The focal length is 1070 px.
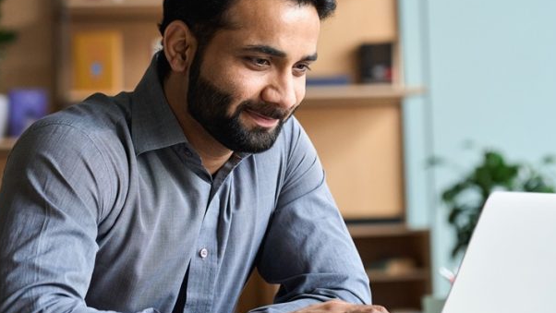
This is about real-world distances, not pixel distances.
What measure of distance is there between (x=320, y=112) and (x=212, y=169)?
9.82 ft

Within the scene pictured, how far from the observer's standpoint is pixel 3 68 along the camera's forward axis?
4566 mm

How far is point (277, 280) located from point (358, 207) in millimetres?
2880

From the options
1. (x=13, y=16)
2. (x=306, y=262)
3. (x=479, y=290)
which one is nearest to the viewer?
(x=479, y=290)

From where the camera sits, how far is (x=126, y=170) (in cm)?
156

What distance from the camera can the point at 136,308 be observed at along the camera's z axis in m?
1.62

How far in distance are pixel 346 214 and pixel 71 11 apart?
147 centimetres

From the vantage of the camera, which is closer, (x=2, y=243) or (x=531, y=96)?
(x=2, y=243)

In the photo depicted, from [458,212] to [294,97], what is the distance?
8.35 ft

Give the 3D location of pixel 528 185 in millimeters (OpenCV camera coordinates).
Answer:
(925, 106, 3951)

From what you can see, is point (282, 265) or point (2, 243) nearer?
point (2, 243)

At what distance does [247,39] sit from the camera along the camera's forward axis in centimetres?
158

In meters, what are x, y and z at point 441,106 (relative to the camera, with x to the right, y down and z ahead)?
(0.74, -0.22, 4.80)

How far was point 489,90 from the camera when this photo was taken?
4.79 m

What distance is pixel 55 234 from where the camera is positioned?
4.53 ft

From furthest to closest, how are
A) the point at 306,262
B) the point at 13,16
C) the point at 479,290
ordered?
1. the point at 13,16
2. the point at 306,262
3. the point at 479,290

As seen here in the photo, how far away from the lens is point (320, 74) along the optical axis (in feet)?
15.3

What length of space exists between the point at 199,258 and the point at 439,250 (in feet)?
10.5

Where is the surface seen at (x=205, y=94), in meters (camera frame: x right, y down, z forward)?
(-0.11, -0.09, 1.63)

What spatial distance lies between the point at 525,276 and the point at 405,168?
11.1ft

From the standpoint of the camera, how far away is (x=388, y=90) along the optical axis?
14.6 ft

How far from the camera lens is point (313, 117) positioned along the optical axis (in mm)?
4702

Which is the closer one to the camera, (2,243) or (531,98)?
(2,243)
